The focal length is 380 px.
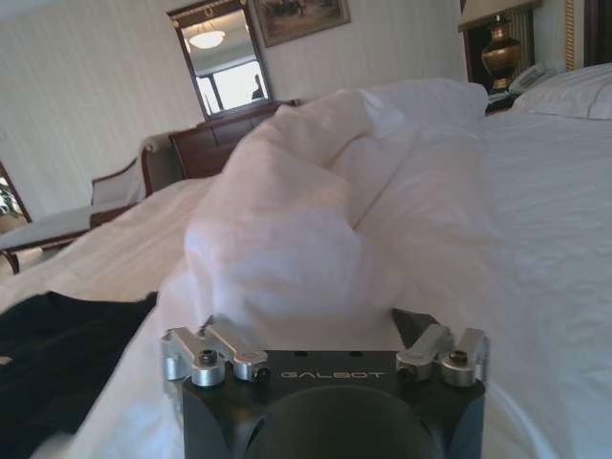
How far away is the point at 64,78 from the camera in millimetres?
3648

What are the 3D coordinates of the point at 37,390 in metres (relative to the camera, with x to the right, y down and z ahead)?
(-0.281, 0.169, 0.397)

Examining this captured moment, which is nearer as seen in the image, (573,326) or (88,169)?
(573,326)

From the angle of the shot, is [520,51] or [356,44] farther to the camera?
[356,44]

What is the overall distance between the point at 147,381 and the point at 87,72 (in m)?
4.241

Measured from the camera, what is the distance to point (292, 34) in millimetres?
3355

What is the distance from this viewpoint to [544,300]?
0.431 m

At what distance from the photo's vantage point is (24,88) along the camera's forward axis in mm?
3710

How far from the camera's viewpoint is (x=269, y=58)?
3.447 m

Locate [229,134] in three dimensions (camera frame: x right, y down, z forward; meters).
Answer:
(-0.614, -0.856, 3.251)

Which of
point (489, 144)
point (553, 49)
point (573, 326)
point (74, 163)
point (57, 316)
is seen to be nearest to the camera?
point (573, 326)

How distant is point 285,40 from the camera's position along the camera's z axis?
338.1cm

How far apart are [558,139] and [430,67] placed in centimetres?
264.6

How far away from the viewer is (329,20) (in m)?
3.293

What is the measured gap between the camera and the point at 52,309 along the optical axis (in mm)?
598

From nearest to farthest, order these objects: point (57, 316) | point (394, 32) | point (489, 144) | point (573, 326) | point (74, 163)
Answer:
point (573, 326) < point (57, 316) < point (489, 144) < point (394, 32) < point (74, 163)

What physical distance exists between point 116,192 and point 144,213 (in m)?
2.775

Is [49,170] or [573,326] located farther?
[49,170]

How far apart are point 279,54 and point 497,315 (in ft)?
11.758

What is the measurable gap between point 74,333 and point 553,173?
0.960 meters

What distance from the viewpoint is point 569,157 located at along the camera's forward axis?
2.956ft

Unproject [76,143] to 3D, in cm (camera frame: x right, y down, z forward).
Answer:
(-232.5, -92.7, 386.9)

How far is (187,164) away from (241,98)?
0.837 meters
